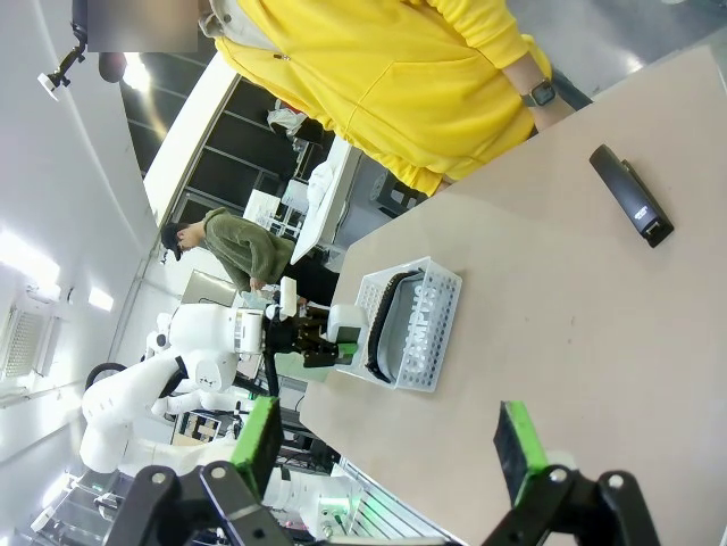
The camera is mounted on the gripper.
real distance point <540, 379> to point <643, 63> = 1842mm
sensor-to-point <109, 246> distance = 3635mm
deeper object, point <427, 464> vs point <540, 379> = point <427, 464>
nearer item, point <576, 178> vs point <643, 63> = point <576, 178>
